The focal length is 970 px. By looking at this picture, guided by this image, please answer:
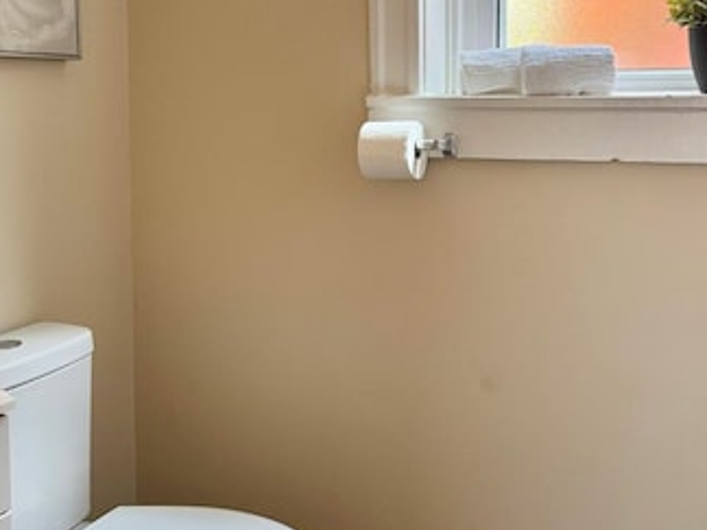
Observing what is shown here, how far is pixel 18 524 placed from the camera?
1745 mm

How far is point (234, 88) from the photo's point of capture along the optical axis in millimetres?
2011

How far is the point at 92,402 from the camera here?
6.93ft

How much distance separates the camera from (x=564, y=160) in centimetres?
172

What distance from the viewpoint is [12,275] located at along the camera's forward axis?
1892mm

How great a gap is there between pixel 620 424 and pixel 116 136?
1198 millimetres

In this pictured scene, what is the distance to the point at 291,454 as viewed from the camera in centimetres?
209

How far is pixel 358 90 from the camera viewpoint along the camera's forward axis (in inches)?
74.6

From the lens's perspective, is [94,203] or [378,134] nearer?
[378,134]

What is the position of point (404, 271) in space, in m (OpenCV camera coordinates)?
(0.10, 0.01, 1.91)

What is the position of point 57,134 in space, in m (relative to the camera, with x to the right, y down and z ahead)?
(-0.59, -0.26, 1.96)

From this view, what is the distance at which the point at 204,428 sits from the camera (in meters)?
2.17

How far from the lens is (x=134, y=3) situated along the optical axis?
2.09 m

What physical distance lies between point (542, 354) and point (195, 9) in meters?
1.00

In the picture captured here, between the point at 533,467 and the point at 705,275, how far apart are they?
0.49 m

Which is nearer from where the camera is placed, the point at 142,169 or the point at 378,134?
the point at 378,134

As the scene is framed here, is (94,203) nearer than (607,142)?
No

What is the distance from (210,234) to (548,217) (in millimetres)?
737

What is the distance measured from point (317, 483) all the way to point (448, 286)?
0.52 metres

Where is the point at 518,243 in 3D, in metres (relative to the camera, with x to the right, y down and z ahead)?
(0.31, -0.04, 1.80)

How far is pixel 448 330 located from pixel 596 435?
335 mm
